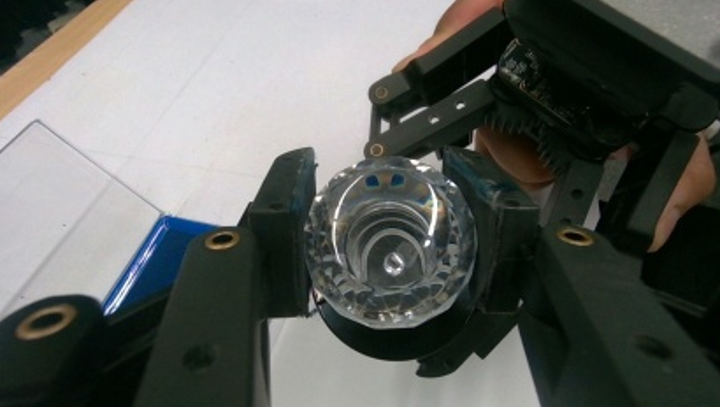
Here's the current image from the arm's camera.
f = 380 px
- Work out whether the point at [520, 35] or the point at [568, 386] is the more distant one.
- the point at [520, 35]
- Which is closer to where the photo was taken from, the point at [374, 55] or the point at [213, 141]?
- the point at [213, 141]
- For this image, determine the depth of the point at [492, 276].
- 84 mm
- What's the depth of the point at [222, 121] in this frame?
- 318 mm
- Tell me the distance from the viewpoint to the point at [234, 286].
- 65 mm
